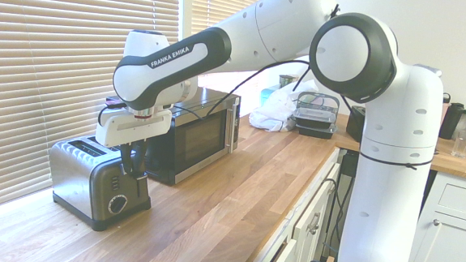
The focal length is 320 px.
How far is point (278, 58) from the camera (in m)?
0.54
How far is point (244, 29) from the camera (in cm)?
51.8
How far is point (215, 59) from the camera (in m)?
0.53
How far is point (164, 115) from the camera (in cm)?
83.2
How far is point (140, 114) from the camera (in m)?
0.74
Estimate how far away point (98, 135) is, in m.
0.72
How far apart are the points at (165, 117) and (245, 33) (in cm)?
39.5
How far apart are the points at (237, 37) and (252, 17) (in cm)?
3.8
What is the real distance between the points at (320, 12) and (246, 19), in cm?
11.8
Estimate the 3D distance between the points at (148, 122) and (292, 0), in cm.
47.5
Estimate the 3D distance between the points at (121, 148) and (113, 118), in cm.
11.2
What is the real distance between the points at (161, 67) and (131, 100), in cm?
9.1
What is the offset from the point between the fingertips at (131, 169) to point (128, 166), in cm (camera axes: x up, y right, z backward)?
0.6, 0.4, 3.2
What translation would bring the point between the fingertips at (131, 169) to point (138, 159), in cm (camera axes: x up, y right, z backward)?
2.5, 2.1, 0.6
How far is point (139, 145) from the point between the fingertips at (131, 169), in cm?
7.1
